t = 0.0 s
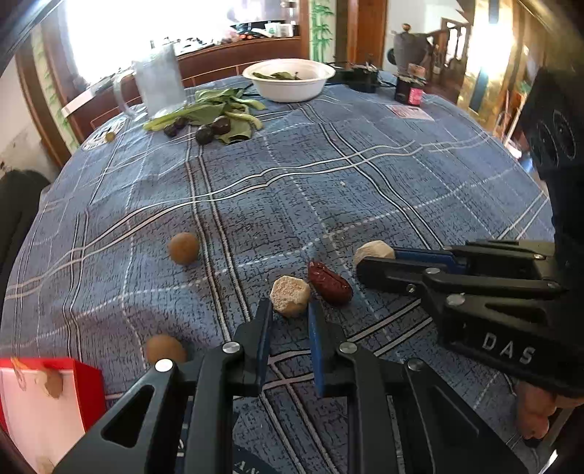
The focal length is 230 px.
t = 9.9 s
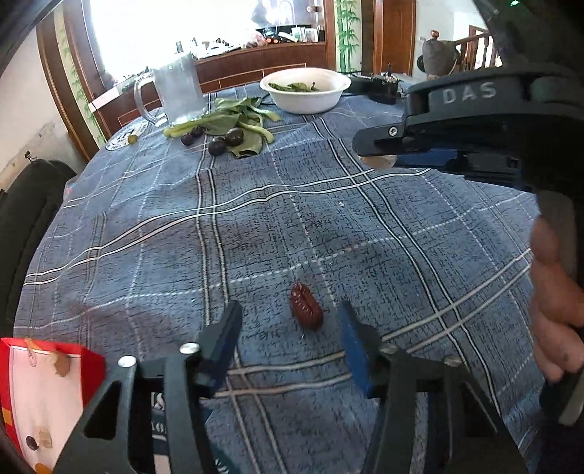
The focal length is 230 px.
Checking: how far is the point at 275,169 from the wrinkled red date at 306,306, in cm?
15.4 centimeters

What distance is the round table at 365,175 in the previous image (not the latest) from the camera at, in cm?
19.5 centimeters

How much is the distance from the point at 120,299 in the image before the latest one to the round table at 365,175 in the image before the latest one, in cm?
22.8 centimeters

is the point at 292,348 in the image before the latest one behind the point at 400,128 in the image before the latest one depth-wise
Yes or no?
no

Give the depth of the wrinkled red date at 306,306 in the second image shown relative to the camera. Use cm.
13.1 centimeters

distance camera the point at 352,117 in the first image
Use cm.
26.4 centimeters

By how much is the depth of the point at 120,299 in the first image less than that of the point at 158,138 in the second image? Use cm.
21.5 centimeters

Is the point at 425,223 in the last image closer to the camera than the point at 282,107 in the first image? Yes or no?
yes

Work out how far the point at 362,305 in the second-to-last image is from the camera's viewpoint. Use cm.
12.8 centimeters

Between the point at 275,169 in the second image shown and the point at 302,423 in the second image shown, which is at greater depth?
the point at 275,169 in the second image shown

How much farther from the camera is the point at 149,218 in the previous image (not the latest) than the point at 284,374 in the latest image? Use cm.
5.1 centimeters

